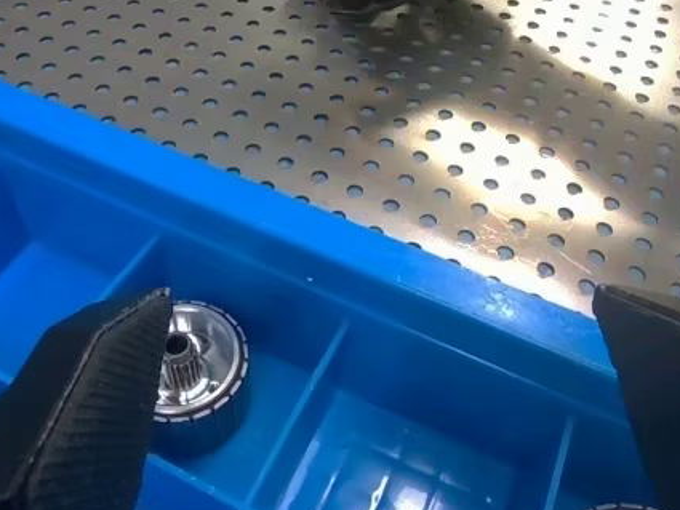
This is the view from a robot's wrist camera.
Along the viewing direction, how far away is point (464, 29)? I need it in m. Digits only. 0.308
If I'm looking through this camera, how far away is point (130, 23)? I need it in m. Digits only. 0.295
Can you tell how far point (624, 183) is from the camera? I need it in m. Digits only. 0.254
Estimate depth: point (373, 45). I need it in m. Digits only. 0.295
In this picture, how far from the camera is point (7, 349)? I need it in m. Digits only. 0.178
